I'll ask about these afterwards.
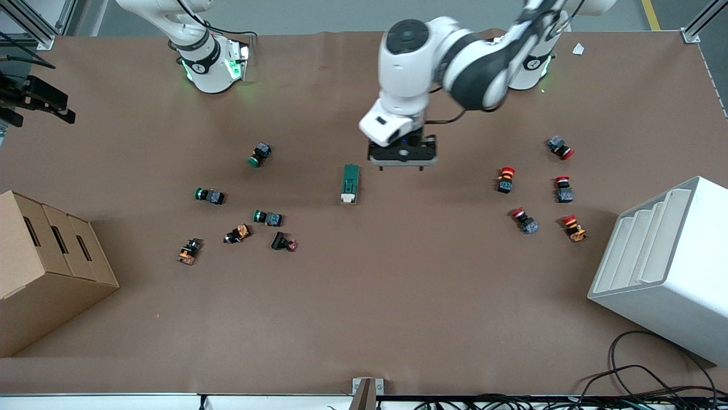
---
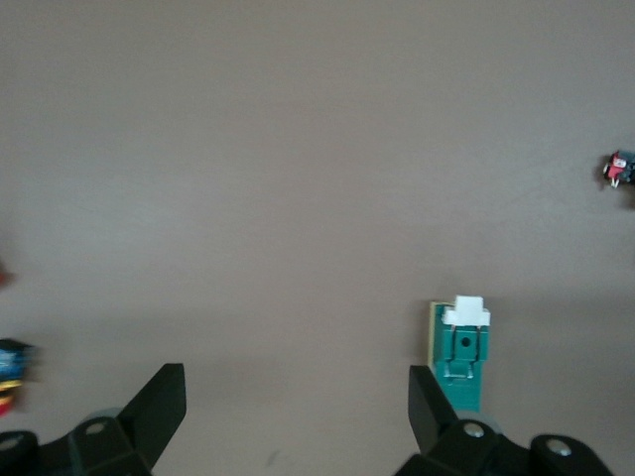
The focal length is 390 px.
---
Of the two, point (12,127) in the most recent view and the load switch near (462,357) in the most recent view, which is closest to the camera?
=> the load switch near (462,357) in the most recent view
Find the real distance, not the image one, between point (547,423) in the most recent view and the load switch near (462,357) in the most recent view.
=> 13.8 centimeters
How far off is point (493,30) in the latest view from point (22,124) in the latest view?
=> 52.2 centimeters
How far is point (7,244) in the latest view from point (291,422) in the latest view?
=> 36.7 centimeters
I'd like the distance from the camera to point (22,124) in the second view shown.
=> 42.3 centimeters
